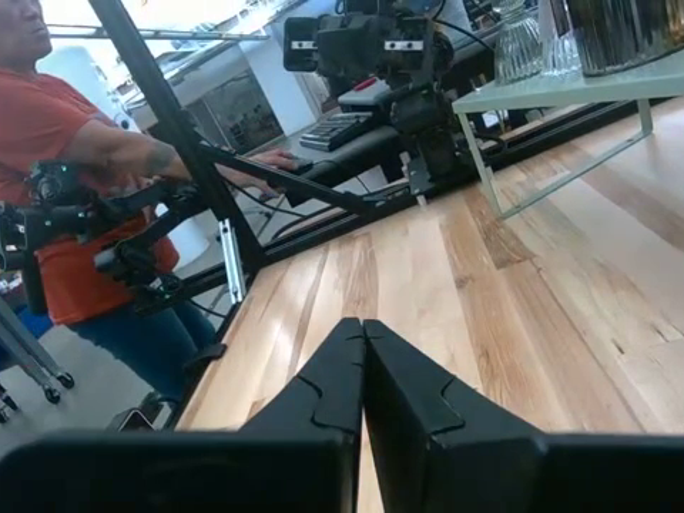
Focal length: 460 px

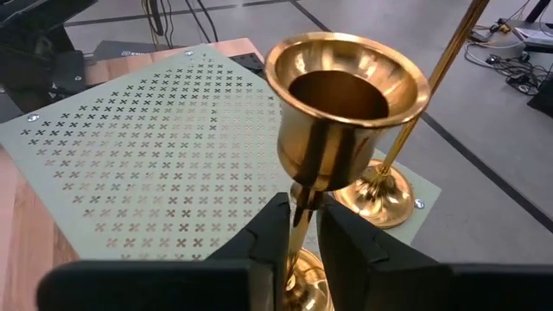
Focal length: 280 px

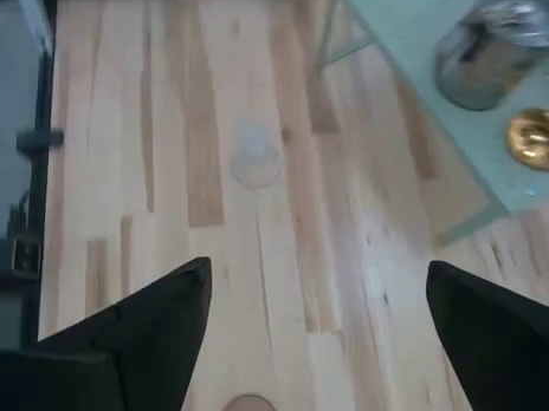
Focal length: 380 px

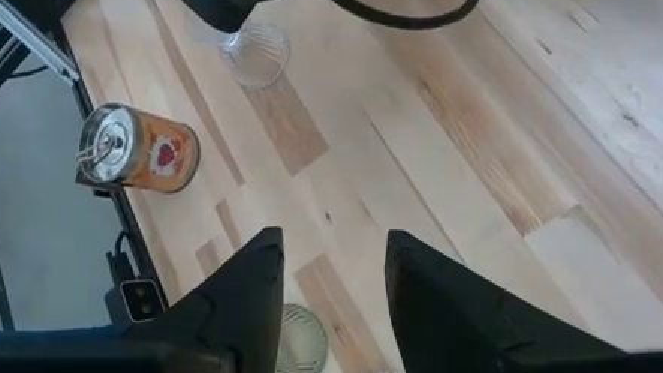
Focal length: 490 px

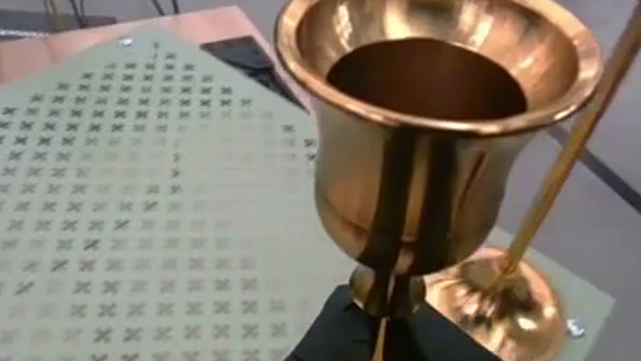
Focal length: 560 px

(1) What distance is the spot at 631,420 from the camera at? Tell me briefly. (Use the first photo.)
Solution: It's roughly 10.6 inches from the lens.
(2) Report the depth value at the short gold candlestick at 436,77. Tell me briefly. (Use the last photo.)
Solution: Around 3.8 inches.
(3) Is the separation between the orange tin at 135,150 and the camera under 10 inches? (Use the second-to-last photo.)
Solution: No.
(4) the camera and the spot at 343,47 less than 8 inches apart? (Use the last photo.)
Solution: Yes.
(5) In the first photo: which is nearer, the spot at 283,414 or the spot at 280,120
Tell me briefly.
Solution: The spot at 283,414 is nearer.
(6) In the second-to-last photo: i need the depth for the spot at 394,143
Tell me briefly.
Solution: It's about 16.1 inches away.
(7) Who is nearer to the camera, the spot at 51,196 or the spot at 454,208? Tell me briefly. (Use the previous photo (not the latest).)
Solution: It's the spot at 454,208.
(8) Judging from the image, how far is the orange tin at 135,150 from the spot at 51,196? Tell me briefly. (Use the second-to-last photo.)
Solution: About 70.1 inches, straight-line.
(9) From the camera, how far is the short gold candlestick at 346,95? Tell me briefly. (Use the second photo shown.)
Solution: 3.4 inches from the camera.
